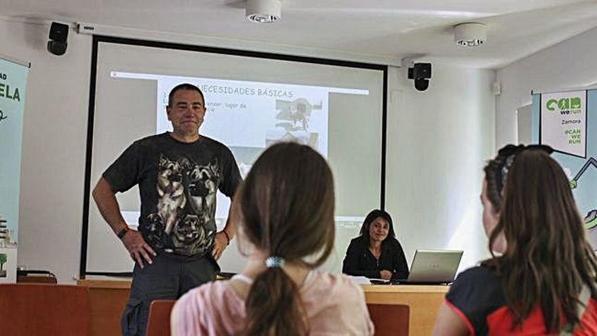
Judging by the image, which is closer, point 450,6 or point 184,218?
point 184,218

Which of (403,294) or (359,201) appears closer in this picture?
(403,294)

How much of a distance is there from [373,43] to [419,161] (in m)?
1.16

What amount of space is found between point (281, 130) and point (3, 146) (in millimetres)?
2260

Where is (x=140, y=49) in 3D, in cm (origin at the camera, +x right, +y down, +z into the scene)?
(-118, -89, 542)

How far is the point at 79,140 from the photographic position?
528 centimetres

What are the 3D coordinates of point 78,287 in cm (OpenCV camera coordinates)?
(-72, 39, 238)

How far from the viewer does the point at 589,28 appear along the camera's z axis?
5078 millimetres

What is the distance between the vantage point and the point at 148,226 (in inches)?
109

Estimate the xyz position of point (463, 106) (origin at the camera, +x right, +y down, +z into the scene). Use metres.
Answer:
(1.45, -0.54, 6.36)

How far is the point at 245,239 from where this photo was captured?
4.35ft

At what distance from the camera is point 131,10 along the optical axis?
491 cm

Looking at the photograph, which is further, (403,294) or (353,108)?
(353,108)

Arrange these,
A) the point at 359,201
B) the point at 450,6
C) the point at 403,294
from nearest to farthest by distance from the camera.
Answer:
1. the point at 403,294
2. the point at 450,6
3. the point at 359,201

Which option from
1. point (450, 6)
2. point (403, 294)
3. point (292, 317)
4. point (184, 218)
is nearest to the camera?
point (292, 317)

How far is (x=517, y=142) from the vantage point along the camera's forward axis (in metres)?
5.96

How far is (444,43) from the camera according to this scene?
18.5ft

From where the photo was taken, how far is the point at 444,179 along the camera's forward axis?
20.6ft

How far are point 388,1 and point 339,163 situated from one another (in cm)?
170

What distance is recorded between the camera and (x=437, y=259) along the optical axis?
4199 mm

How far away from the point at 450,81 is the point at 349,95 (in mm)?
988

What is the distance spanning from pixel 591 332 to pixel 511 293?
0.72 ft

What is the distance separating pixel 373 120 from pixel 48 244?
2.75 metres
